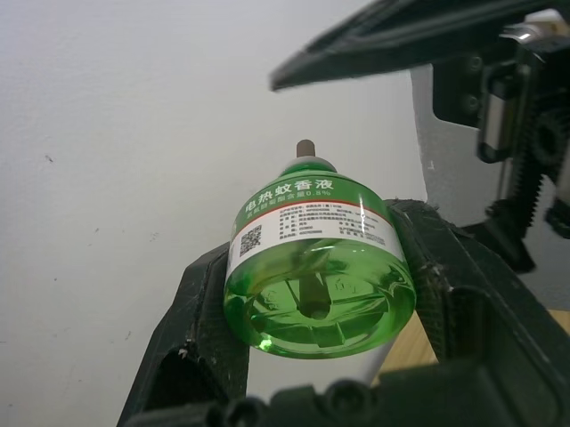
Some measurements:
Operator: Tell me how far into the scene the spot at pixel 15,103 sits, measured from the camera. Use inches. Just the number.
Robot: 5.9
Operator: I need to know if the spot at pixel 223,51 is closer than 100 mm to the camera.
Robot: no
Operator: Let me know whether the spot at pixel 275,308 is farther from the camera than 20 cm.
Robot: no
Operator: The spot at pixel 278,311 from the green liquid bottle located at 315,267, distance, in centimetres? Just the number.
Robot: 1.5
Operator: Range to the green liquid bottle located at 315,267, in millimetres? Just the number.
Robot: 70
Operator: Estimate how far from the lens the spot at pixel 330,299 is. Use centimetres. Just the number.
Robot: 7.6
